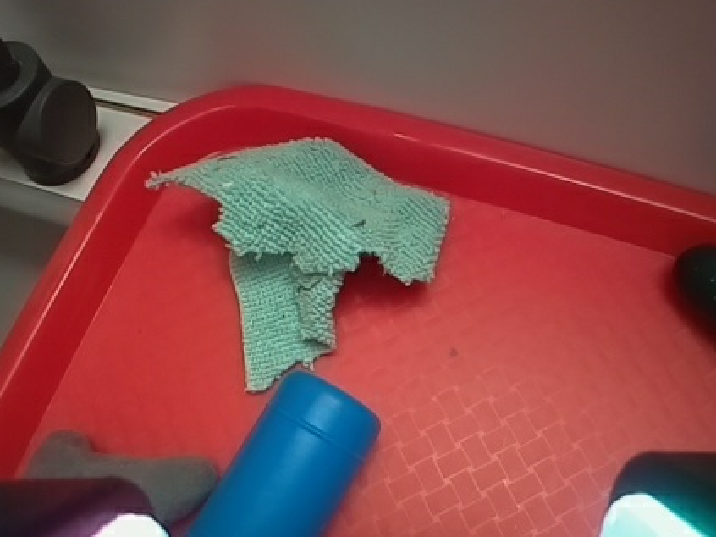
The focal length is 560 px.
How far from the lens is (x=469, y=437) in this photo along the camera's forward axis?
0.587ft

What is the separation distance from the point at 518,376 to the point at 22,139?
0.673ft

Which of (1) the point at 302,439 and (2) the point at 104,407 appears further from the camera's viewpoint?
(2) the point at 104,407

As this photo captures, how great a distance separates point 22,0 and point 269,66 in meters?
0.108

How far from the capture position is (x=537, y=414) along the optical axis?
0.593ft

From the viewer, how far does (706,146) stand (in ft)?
0.614

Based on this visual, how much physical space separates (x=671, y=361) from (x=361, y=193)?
122 mm

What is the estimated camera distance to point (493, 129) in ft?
0.693

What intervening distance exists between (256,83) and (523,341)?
14.5cm

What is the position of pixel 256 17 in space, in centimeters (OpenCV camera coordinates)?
(-3.6, -8.9, 20.2)

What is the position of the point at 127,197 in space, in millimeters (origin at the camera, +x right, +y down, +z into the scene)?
(-88, -27, 213)

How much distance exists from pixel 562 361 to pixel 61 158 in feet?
0.681

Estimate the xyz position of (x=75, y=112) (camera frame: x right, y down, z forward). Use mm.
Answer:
(-114, -63, 225)

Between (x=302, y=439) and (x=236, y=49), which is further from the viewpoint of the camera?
(x=236, y=49)

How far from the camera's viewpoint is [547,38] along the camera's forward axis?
17.5 cm

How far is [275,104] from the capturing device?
221 millimetres

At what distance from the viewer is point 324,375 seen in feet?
0.624

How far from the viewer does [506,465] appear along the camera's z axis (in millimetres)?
175

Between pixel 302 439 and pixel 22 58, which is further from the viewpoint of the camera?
pixel 22 58

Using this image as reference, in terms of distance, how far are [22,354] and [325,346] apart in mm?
103

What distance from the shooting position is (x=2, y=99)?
0.668 ft
